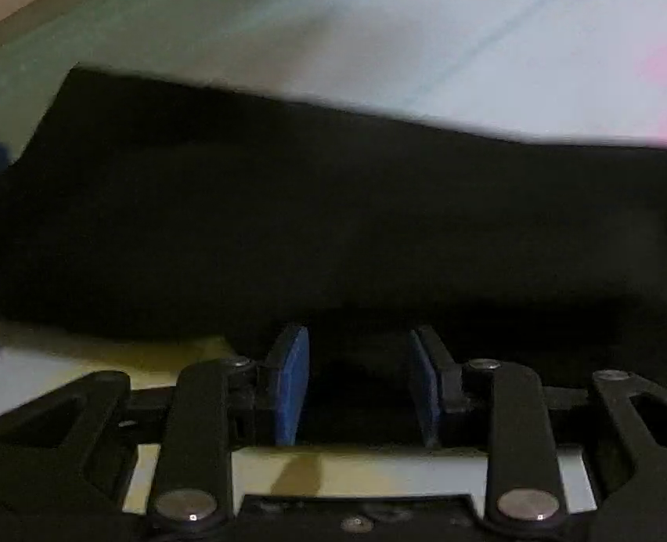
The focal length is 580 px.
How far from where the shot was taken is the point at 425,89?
357 millimetres

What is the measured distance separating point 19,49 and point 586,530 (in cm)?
73.8

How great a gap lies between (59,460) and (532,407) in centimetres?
6.5

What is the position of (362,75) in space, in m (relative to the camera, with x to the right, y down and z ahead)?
(0.020, -0.135, 0.387)

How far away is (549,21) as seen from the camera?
0.39 m

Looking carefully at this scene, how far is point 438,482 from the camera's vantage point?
0.17 m

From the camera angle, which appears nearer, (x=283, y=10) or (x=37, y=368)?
(x=37, y=368)

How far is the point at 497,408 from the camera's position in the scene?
80 mm

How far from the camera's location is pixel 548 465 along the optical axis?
65mm

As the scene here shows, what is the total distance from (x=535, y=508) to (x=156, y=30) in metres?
0.60

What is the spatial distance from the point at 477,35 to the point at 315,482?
33.7cm

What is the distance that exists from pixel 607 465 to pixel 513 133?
0.26 meters

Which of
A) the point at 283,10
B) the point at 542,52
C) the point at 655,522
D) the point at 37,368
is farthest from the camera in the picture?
the point at 283,10

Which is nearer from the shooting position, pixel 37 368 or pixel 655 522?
pixel 655 522

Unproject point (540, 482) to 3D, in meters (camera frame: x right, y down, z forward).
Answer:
(0.024, 0.025, 0.062)

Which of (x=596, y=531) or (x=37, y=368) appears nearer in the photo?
(x=596, y=531)

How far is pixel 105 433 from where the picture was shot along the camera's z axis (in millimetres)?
76

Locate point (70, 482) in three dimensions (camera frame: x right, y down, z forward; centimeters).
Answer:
(-3.1, 2.5, 6.0)

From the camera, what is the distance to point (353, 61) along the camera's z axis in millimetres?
405

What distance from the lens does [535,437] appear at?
0.07m

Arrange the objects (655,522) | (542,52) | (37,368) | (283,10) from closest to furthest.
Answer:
(655,522) < (37,368) < (542,52) < (283,10)

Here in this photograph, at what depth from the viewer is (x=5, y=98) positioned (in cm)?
52.6

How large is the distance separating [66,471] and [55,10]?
0.76 meters
